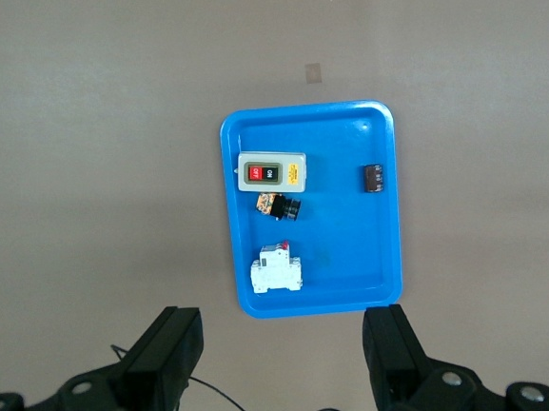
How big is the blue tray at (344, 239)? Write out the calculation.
True size ~ 32.7 cm
Edge pixels: (304, 106), (322, 313)
Size in the image = sqrt((322 - 304)**2 + (313 - 106)**2) = 208 px
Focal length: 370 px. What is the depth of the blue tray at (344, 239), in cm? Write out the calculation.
Distance from the camera = focal length * true size / size in the image = 370 * 32.7 / 208 = 58.2 cm
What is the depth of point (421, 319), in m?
0.629
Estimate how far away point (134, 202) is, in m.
0.598
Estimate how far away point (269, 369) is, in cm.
63.9
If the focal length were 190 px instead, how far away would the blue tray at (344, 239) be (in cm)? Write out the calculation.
Distance from the camera = focal length * true size / size in the image = 190 * 32.7 / 208 = 29.9 cm
